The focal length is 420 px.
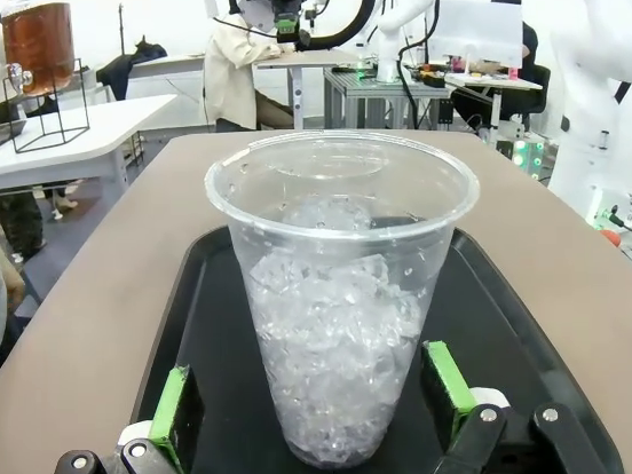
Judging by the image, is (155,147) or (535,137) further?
(155,147)

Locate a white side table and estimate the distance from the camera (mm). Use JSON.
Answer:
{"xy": [93, 128], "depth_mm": 808}

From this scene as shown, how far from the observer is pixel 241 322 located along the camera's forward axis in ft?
0.972

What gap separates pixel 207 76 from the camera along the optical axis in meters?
2.007

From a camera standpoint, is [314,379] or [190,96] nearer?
[314,379]

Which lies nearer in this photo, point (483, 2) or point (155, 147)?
point (483, 2)

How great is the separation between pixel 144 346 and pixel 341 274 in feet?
0.706

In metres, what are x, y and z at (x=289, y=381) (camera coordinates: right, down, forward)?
(-0.010, 0.057, 0.157)

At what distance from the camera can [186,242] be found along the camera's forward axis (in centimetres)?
40.3

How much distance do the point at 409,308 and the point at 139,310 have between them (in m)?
0.247

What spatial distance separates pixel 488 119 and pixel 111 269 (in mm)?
2508

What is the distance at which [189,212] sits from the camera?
0.461 m

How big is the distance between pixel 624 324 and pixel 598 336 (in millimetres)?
40

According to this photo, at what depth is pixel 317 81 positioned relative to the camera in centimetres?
352.8

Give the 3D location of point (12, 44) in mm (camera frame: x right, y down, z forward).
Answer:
(-609, -392, 609)

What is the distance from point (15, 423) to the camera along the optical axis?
199 mm

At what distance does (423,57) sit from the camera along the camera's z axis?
8.353 ft

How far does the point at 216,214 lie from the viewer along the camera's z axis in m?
0.454
